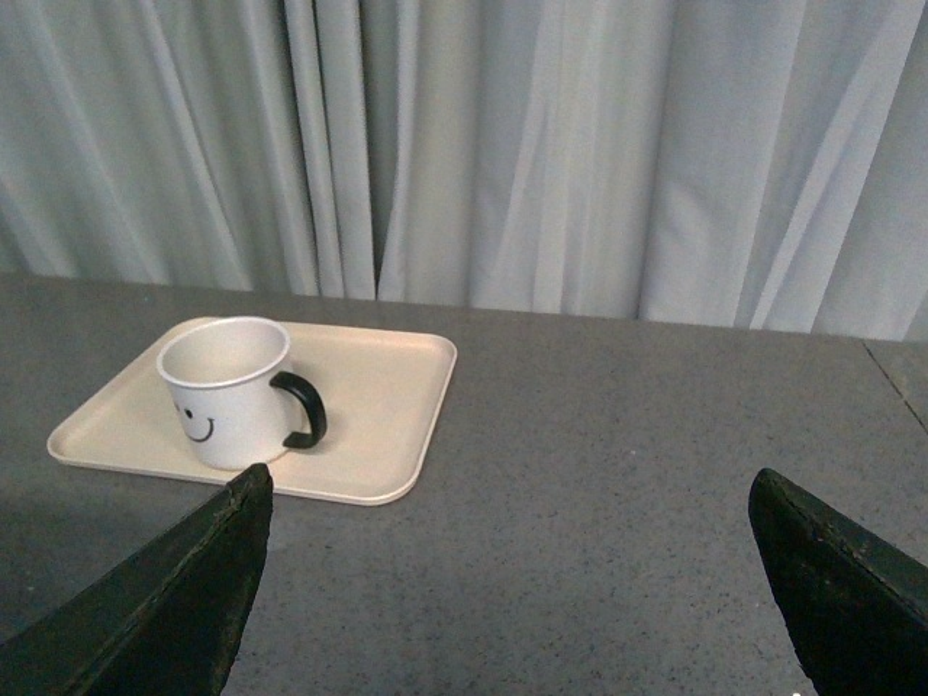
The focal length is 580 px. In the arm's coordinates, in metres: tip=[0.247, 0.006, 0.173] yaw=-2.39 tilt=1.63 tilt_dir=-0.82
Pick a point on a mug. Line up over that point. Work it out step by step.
Mug: pixel (229, 390)
Spot straight below the gripper: below the image
Offset right in the image ≈ -0.174 m
Offset up in the image ≈ 0.263 m
Image right, in the arm's axes = (cos(yaw), sin(yaw)) = (cos(-2.39), sin(-2.39)) = (-0.731, -0.683)
Image up, in the arm's axes = (-sin(yaw), cos(yaw)) = (0.683, -0.731)
Move = offset right · image right + offset up · image up = -0.174 · (-0.731, -0.683) + 0.263 · (0.683, -0.731) = (0.307, -0.073) m
Target = tip + move = (0.247, 0.006) + (0.307, -0.073) = (0.554, -0.067) m
Distance to move = √(0.307² + (-0.073)²) = 0.316 m
Lined up before moving (within 0.02 m)? 0.316 ≥ 0.02, so no
